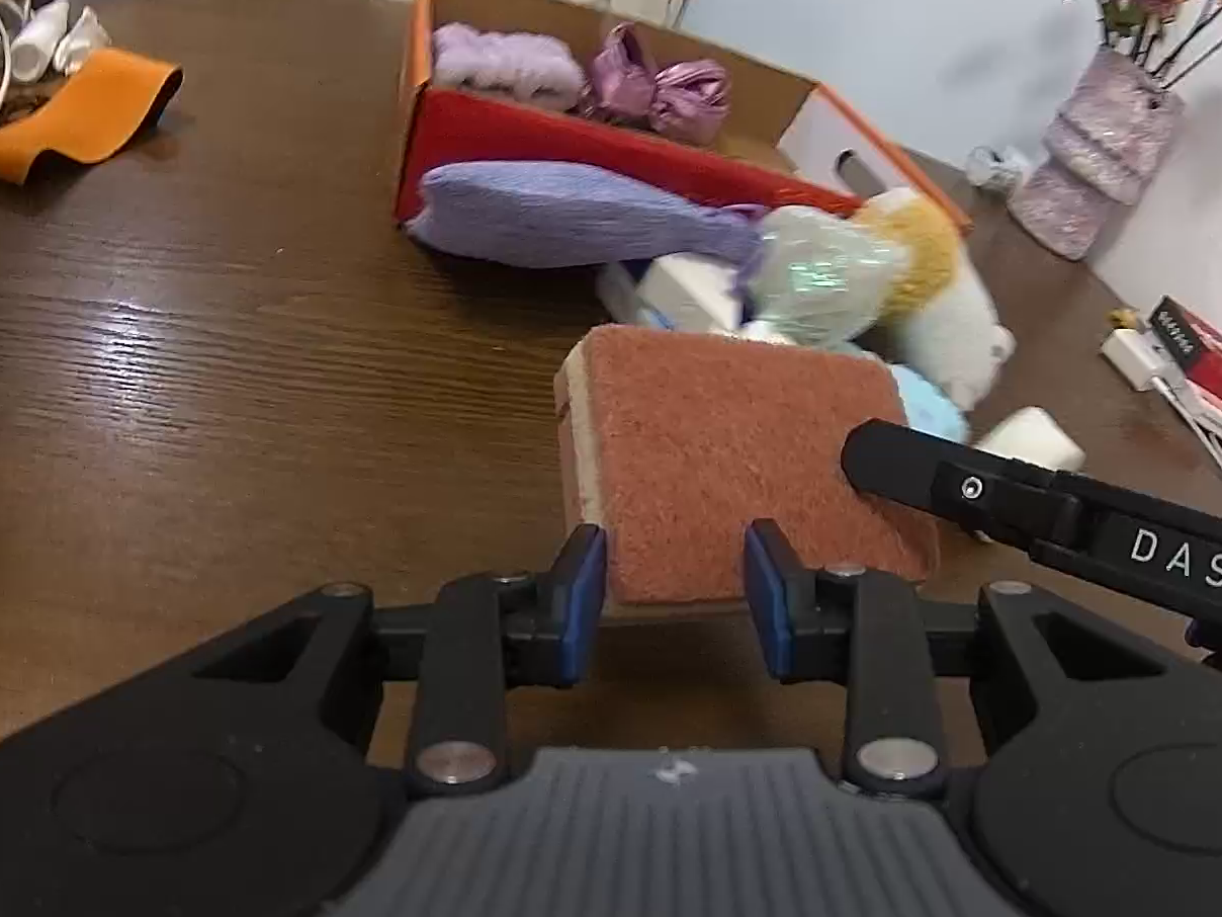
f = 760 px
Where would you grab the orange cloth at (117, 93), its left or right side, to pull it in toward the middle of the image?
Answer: right
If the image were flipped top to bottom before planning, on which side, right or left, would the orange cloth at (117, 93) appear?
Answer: left
